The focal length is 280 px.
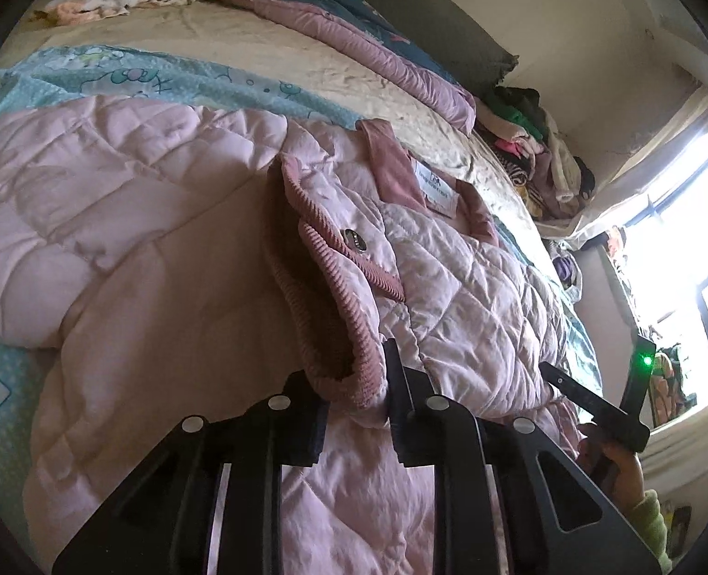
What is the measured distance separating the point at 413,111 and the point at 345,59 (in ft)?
0.907

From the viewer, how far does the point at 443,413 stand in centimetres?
6.9

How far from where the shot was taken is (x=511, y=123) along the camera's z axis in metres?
1.212

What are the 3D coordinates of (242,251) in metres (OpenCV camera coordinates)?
(-0.053, -0.017, 0.127)

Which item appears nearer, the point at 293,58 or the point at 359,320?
the point at 359,320

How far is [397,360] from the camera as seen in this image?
0.098m

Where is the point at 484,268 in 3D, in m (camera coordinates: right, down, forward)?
(0.109, -0.015, 0.219)

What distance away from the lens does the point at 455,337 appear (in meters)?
0.152

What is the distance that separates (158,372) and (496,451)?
0.111m

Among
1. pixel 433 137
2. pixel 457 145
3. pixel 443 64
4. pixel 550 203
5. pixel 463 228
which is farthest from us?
pixel 550 203

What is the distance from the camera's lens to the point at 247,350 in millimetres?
107

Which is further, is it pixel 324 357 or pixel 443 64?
pixel 443 64

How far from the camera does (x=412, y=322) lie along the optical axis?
139 mm

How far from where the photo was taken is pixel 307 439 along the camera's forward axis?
2.59 inches

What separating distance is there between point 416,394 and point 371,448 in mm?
57

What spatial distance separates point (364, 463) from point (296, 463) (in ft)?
0.202

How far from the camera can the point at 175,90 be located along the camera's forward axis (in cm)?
17.8

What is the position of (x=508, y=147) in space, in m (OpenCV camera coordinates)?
(0.852, -0.764, 1.254)

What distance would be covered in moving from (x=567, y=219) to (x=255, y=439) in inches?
79.00

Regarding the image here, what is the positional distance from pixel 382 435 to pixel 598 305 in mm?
2012

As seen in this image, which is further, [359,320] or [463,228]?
[463,228]

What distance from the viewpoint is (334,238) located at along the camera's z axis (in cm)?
11.0

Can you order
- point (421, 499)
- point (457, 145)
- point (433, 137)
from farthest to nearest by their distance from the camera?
point (457, 145)
point (433, 137)
point (421, 499)
